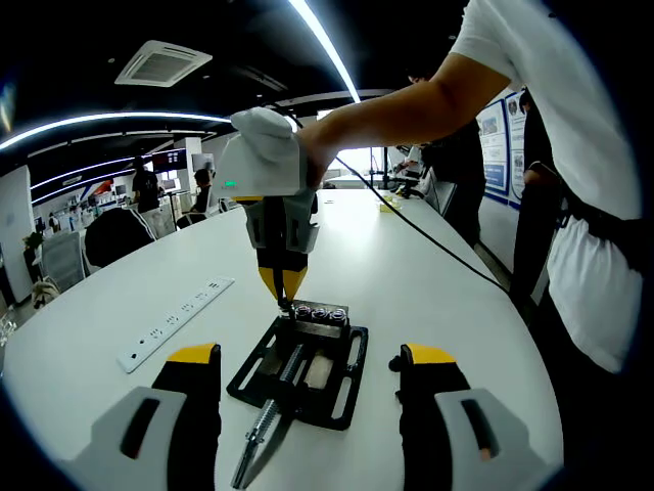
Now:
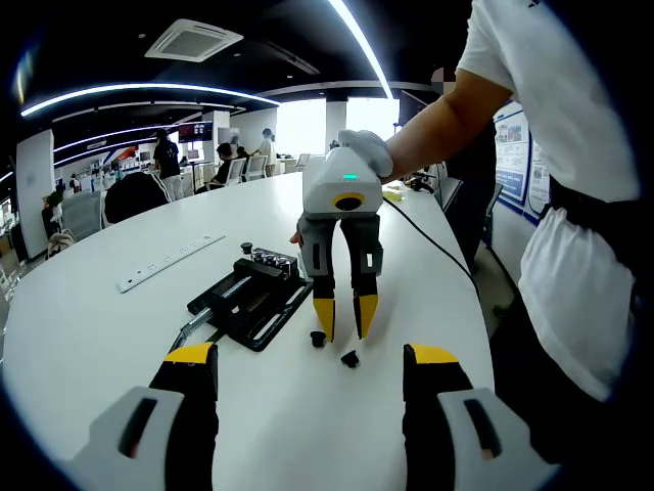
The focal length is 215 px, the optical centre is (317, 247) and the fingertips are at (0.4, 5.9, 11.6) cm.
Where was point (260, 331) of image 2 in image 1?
[335, 406]
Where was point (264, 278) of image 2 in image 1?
[320, 341]
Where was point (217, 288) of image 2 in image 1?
[259, 362]
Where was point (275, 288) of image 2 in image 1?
[335, 352]
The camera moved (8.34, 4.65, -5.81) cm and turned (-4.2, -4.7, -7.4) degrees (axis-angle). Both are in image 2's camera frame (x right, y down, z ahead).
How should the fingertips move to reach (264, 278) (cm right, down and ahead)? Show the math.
Match in image 1: (320, 341)
Lens distortion: small
Corrected for the turn = (320, 341) rotated by (4.2, 4.7, 7.4) degrees = (326, 324)
Disparity in x = 326 - 264 = 62 px
Pixels from centre = 326 - 317 = 9 px
Depth = (focal length * move right - pixels from centre * move ahead) / disparity = (215 * 8.34 - 9 * (-5.81)) / 62 = (1793.1 - (-52.29)) / 62 = 1845.39 / 62 = 29.8 cm
Right of the camera ≈ -7.5 cm
Down from the camera ≈ 4.4 cm
From the fingertips = (right, down, depth) - fingertips = (-7.5, 4.4, 29.8) - (0.4, 5.9, 11.6) = (-7.9, -1.5, 18.2) cm
Would closing now pinch that exact spot? no
